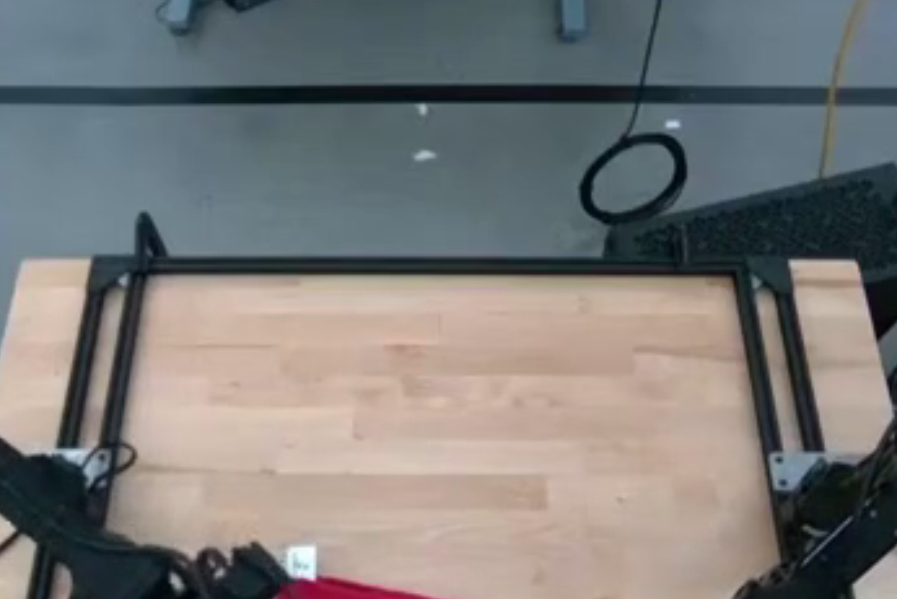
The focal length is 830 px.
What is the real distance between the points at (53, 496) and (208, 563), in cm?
24.0
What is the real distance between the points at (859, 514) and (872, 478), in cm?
15.2
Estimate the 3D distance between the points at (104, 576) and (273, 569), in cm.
17.8
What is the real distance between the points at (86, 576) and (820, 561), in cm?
62.7
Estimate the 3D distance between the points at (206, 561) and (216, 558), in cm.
1.2
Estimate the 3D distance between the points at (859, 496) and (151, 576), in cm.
70.1
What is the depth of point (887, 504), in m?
0.671
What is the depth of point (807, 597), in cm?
73.2
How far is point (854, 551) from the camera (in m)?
0.698
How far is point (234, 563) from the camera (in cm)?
84.0
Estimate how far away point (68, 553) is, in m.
0.688
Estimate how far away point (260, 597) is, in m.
0.815
